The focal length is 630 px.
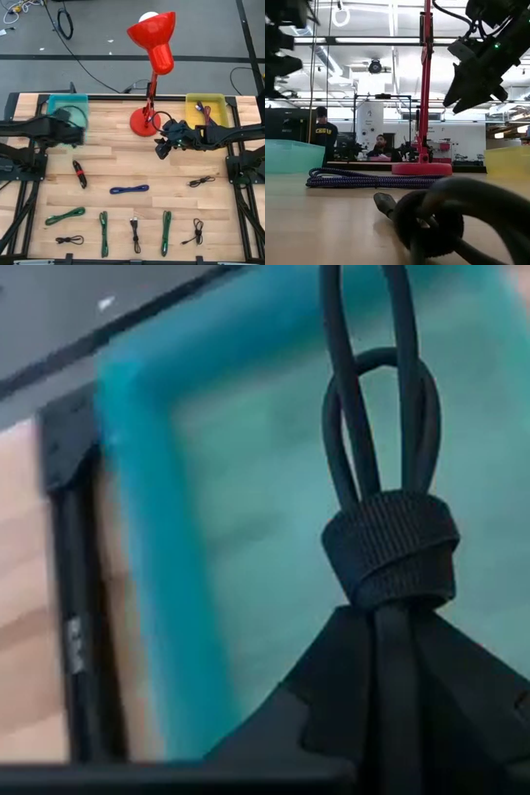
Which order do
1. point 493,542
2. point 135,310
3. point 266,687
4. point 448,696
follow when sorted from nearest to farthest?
point 448,696 < point 493,542 < point 266,687 < point 135,310

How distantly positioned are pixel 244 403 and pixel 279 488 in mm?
58

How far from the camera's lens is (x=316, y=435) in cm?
32.9

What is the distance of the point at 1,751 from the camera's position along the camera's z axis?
35.2cm

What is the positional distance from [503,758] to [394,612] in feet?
0.121

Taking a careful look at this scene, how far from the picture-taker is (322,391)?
1.099 feet

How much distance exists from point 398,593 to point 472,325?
10.04 inches

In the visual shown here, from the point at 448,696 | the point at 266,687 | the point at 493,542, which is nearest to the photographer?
the point at 448,696

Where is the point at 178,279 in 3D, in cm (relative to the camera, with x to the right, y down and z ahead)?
(-22.7, -67.0, 172.2)

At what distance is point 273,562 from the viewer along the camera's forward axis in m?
0.317

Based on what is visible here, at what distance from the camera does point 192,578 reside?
31.5 cm

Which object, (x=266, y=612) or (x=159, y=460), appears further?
(x=159, y=460)

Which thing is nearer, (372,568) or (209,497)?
(372,568)

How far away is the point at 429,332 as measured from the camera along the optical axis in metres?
0.315

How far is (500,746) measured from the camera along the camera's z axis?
60 millimetres

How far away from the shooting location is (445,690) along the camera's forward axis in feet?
0.245

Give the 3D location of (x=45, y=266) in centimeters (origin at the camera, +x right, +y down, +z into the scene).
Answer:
(-66.1, -80.6, 199.9)

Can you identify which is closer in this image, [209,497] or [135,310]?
[209,497]

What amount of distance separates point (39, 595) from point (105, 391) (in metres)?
0.128

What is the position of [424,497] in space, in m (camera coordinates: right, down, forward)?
(0.025, -0.005, 0.096)

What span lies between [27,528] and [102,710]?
5.17 inches

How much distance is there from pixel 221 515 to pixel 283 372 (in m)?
0.086

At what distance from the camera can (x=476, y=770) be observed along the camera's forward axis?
6.5cm
